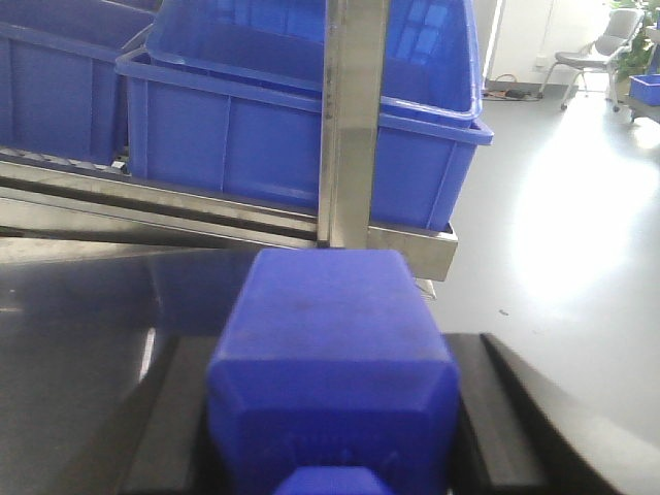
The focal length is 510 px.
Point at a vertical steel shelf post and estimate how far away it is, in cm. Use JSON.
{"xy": [351, 124], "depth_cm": 57.7}
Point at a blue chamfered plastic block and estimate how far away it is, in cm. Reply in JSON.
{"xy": [335, 341], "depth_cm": 8.7}
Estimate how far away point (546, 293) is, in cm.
182.9
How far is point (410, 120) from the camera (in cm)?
63.3
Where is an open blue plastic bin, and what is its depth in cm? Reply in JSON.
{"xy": [238, 144], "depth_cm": 66.5}
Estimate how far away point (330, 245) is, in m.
0.650
